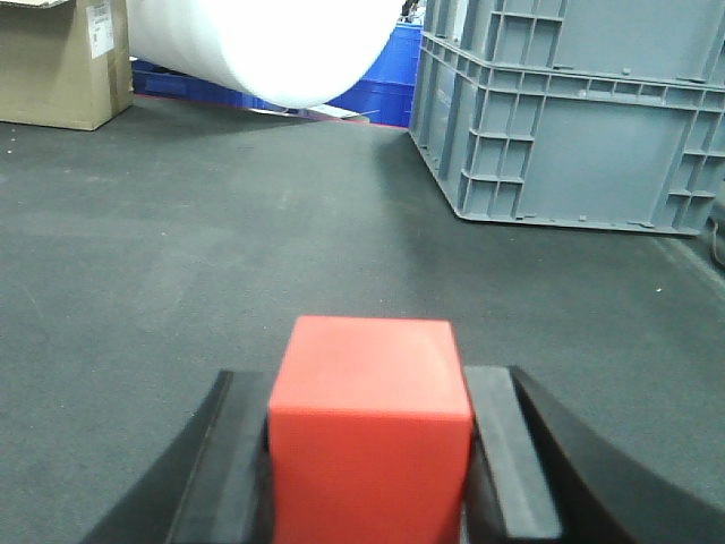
Question: distance the spot at (263,48) and the spot at (190,180)
I need it in centimeters. Leave out the unit.
Answer: 38.5

Question: How far from the camera would you say the spot at (599,188) is? I need it in centimeters. Leave out the unit.
Answer: 84.8

Question: Check: the spot at (263,48) nearer than 48 centimeters to camera? (yes/no)
Answer: No

Question: Of the two, the spot at (303,388) and the spot at (190,180), which one is farther back?
Answer: spot at (190,180)

Question: Could you estimate how far the spot at (444,425) is from the camera? I need it in centimeters. Leave out the unit.
Answer: 8.7

